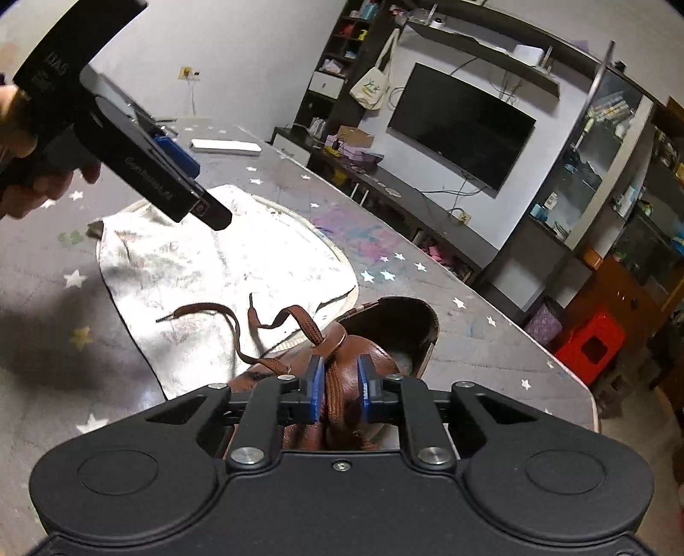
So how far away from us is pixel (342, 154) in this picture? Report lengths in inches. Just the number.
89.6
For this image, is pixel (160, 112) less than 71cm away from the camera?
no
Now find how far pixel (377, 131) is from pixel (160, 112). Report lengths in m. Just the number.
1.688
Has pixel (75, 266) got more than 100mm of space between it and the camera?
yes
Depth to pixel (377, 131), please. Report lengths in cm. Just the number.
241.8
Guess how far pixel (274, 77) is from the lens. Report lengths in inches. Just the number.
79.1
